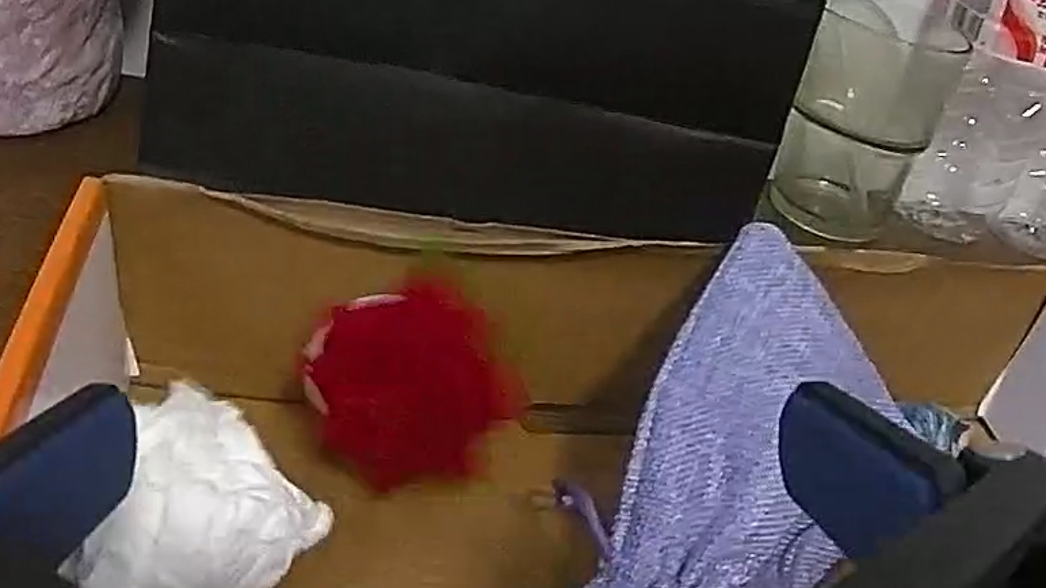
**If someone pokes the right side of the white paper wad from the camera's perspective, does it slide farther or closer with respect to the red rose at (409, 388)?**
farther

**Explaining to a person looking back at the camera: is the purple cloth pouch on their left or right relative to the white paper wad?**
left

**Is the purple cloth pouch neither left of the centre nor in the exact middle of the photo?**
yes

